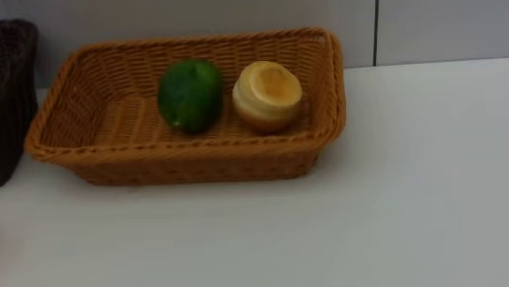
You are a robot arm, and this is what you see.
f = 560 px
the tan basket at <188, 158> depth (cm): 49
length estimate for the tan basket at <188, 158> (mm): 292
